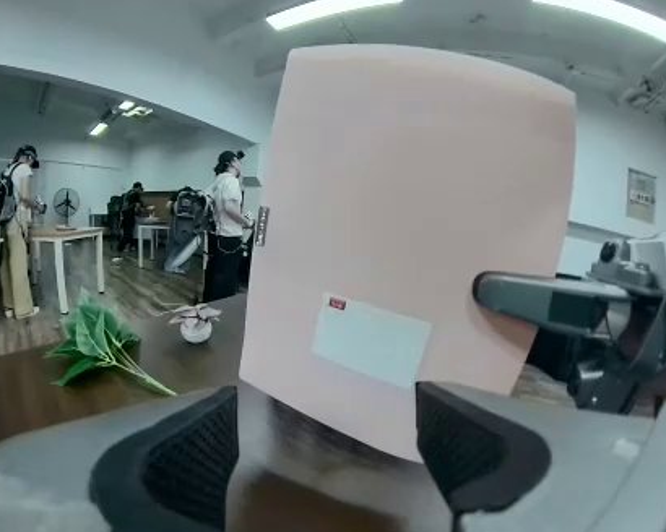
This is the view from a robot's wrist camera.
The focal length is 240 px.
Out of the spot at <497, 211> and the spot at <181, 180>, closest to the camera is the spot at <497, 211>.
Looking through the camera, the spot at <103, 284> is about 214 cm away.
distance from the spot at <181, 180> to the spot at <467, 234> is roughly 505 cm
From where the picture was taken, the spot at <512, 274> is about 14 cm away.
